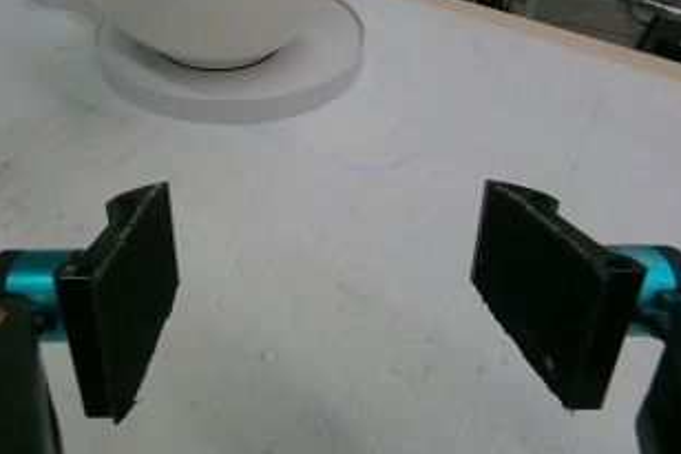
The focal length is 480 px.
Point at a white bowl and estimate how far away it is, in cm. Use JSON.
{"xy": [217, 25], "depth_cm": 22.3}
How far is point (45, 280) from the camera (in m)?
0.080
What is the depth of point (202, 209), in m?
0.215
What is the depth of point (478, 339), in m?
0.177
